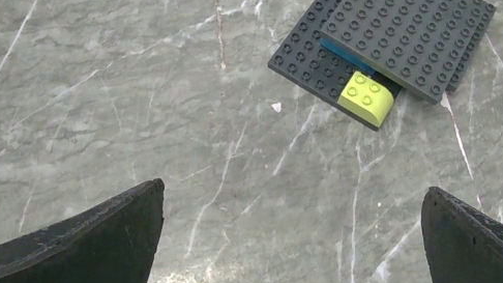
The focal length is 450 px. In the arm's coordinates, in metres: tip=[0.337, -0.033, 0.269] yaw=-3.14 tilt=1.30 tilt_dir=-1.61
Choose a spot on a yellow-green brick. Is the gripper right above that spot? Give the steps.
Yellow-green brick: at (366, 98)
Spot straight below the gripper: (260, 280)
Gap right in the image ≈ 0.090 m
Gap up in the image ≈ 0.164 m
Image right, in the arm's axes = (cos(yaw), sin(yaw)) = (cos(-3.14), sin(-3.14)) = (-1.000, -0.002)
Image up, in the arm's axes = (-sin(yaw), cos(yaw)) = (0.002, -1.000)
Move = gap right × image right + gap up × image up = 0.090 × (-1.000, -0.002) + 0.164 × (0.002, -1.000) = (-0.090, -0.164) m
Target = tip + move = (0.337, -0.033) + (-0.090, -0.164) = (0.247, -0.197) m
Distance to move = √((-0.090)² + (-0.164)²) = 0.187 m
Lined up (within 0.02 m)? 0.187 ≥ 0.02, so no
